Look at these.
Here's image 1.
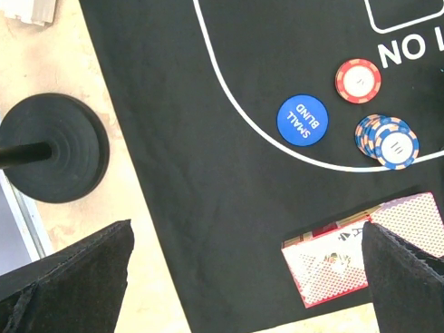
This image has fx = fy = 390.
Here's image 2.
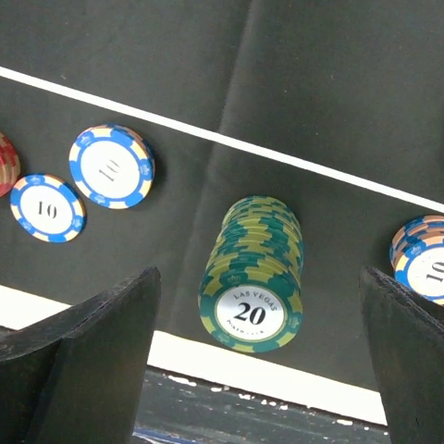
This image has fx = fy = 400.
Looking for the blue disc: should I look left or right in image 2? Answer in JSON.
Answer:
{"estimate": "left"}
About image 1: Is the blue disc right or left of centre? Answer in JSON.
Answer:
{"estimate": "right"}
